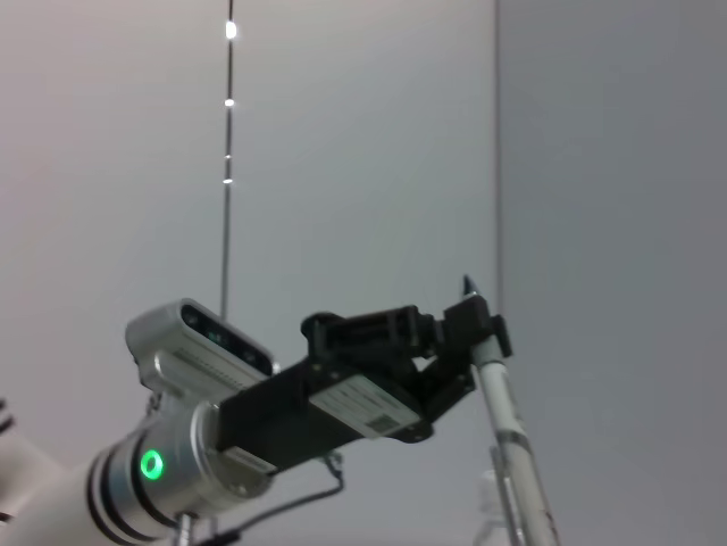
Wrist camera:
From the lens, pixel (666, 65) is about 26 in away.
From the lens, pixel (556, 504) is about 30 in away.
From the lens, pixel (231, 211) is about 32 in away.
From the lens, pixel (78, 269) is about 30 in away.
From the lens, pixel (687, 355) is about 24 in away.
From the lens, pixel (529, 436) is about 32 in away.
